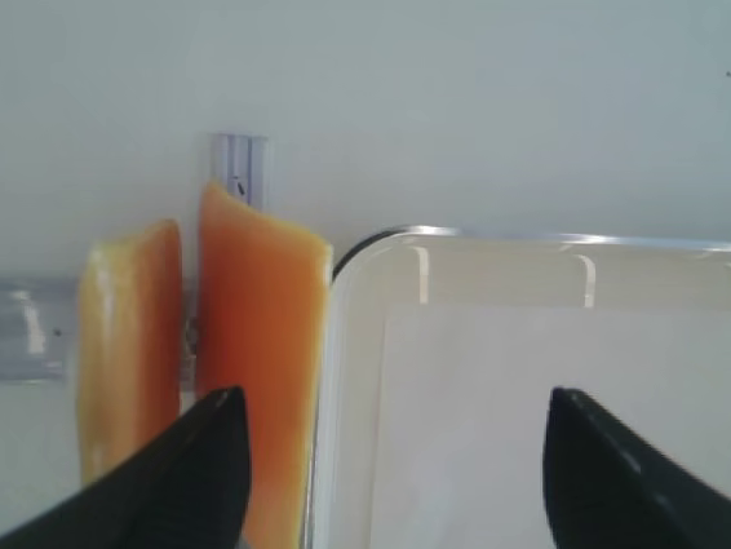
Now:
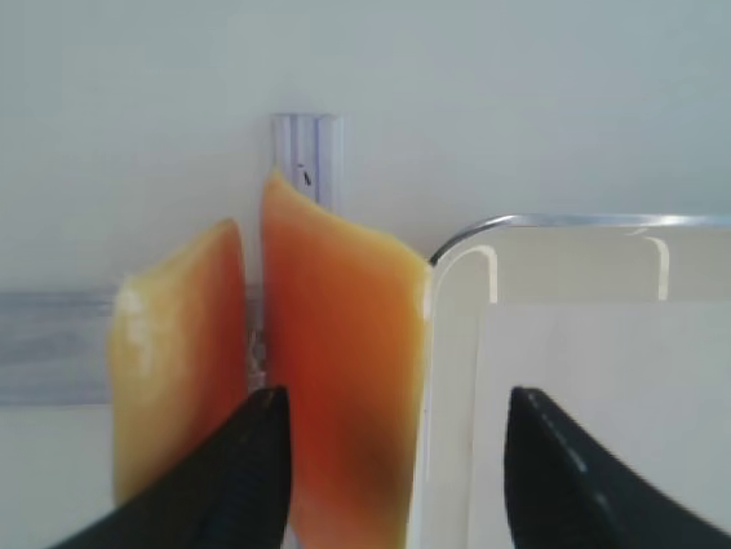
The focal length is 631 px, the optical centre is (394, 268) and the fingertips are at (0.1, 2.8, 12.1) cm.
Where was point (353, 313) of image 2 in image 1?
[272, 288]
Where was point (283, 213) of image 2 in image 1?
[218, 215]
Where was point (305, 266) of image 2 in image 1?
[236, 256]
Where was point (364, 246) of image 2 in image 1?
[283, 234]
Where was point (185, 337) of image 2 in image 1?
[138, 297]
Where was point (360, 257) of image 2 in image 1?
[279, 244]
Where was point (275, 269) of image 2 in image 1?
[210, 263]
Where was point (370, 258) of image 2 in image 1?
[286, 244]
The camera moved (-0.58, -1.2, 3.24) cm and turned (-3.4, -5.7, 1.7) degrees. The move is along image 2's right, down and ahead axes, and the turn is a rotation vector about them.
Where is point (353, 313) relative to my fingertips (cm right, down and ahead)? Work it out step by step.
In image 1: (272, 288)
Lens distortion: small
Corrected for the turn = (272, 288) rotated by (3.4, 5.7, -1.7) degrees = (336, 253)
Disparity in y = 253 - 313 = -60 px
Pixels from centre = 253 - 268 = -15 px
Depth = (focal length · move down - pixels from centre · move ahead) / disparity = (631 · (-1.2) - (-15) · 3.24) / (-60) = (-757.2 - (-48.6)) / (-60) = -708.6 / (-60) = 11.8 cm
Right of the camera = (x - centre x) · depth / focal length = (353 - 394) · 11.8 / 631 = -0.8 cm
Down from the camera = (y - centre y) · depth / focal length = (313 - 268) · 11.8 / 631 = 0.8 cm
From the fingertips = (right, down, depth) - fingertips = (-0.8, 0.8, 11.8) - (0.1, 2.8, 12.1) = (-0.9, -2.0, -0.3) cm
Would the fingertips close on that exact spot? no
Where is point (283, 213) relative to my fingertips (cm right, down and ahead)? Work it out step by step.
In image 1: (218, 215)
Lens distortion: small
Corrected for the turn = (218, 215) rotated by (3.4, 5.7, -1.7) degrees = (281, 183)
Disparity in y = 183 - 213 = -30 px
Pixels from centre = 183 - 268 = -85 px
Depth = (focal length · move down - pixels from centre · move ahead) / disparity = (631 · (-1.2) - (-85) · 3.24) / (-30) = (-757.2 - (-275.4)) / (-30) = -481.8 / (-30) = 16.1 cm
Right of the camera = (x - centre x) · depth / focal length = (283 - 394) · 16.1 / 631 = -2.8 cm
Down from the camera = (y - centre y) · depth / focal length = (213 - 268) · 16.1 / 631 = -1.4 cm
From the fingertips = (right, down, depth) - fingertips = (-2.8, -1.4, 16.1) - (0.1, 2.8, 12.1) = (-2.9, -4.2, 4.0) cm
Would the fingertips close on that exact spot? no
